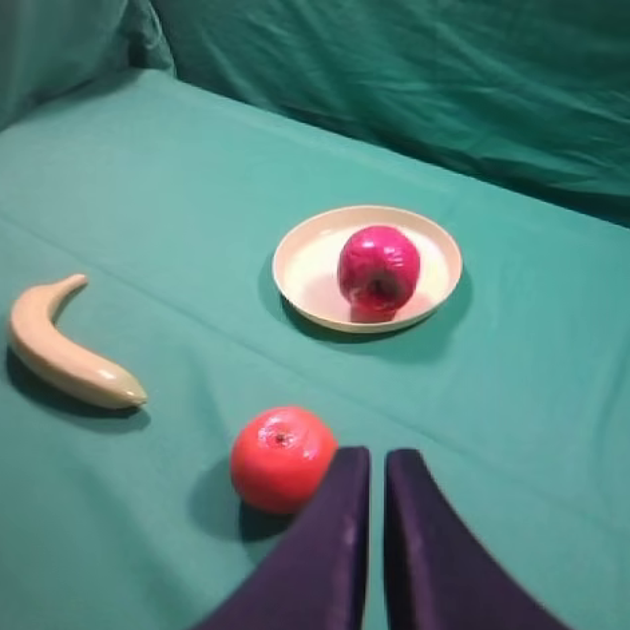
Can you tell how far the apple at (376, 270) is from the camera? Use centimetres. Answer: 57 centimetres
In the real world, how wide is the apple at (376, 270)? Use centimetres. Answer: 7 centimetres
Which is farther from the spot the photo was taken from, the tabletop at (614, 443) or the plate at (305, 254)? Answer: the plate
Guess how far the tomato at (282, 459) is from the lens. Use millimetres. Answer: 435 millimetres
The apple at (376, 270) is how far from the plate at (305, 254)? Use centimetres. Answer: 13 centimetres
